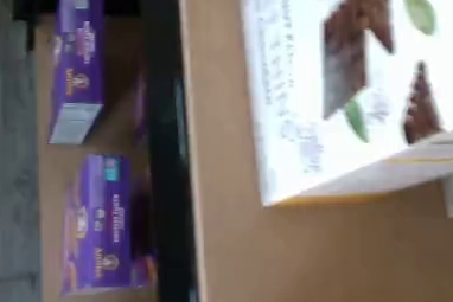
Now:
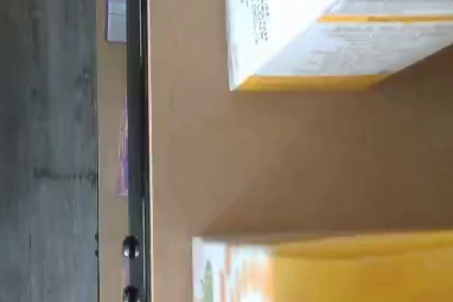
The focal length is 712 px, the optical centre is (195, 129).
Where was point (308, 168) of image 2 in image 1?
[331, 269]
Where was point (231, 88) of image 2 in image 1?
[266, 204]
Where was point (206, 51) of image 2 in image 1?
[243, 174]
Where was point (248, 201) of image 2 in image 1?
[285, 300]
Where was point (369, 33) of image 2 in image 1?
[407, 168]
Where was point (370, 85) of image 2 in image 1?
[374, 199]
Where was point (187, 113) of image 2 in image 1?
[232, 226]
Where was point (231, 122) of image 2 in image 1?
[267, 233]
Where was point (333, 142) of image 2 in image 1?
[348, 246]
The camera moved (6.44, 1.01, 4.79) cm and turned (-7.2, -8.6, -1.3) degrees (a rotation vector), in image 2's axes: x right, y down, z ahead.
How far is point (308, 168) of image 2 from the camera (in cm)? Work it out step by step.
Same point in image 1: (331, 269)
Lens distortion: small
With the camera's turn undone = (331, 269) rotated by (7.2, 8.6, 1.3) degrees = (440, 186)
Shift in x = 440 − 308 = 132 px
Pixels from centre = 440 − 195 = 245 px
Depth = (focal length × move right − pixels from centre × move ahead) / shift = (712 × 6.44 − 245 × 4.79) / 132 = (4585.28 − 1173.55) / 132 = 3411.73 / 132 = 25.8 cm
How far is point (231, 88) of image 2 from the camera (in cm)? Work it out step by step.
Same point in image 1: (266, 204)
Lens distortion: small
With the camera's turn undone = (266, 204) rotated by (7.2, 8.6, 1.3) degrees = (375, 118)
Shift in x = 375 − 231 = 144 px
Pixels from centre = 375 − 195 = 180 px
Depth = (focal length × move right − pixels from centre × move ahead) / shift = (712 × 6.44 − 180 × 4.79) / 144 = (4585.28 − 862.2) / 144 = 3723.08 / 144 = 25.9 cm
